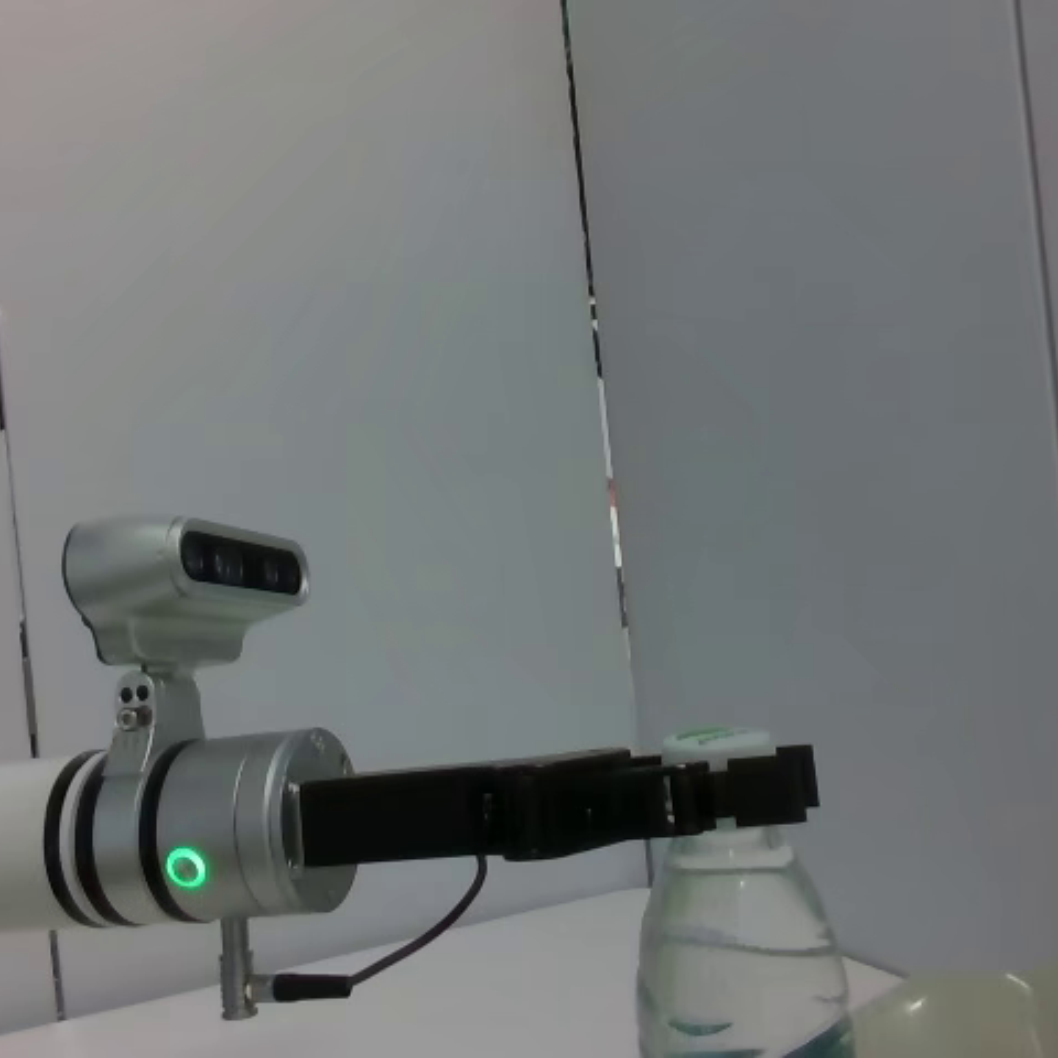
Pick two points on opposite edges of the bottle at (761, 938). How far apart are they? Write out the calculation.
Actual span: about 5.4 cm
Endpoints: (642, 938), (834, 938)
Span in pixels = 834 - 642 = 192 px
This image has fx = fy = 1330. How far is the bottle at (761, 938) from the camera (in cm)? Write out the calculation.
Distance from the camera = focal length * actual span / span in pixels = 1330 * 5.4 / 192 = 37.4 cm
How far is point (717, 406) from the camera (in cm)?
82.2
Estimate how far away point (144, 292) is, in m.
0.830
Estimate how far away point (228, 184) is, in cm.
85.0
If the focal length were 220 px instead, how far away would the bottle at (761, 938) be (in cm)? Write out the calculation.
Distance from the camera = focal length * actual span / span in pixels = 220 * 5.4 / 192 = 6.2 cm
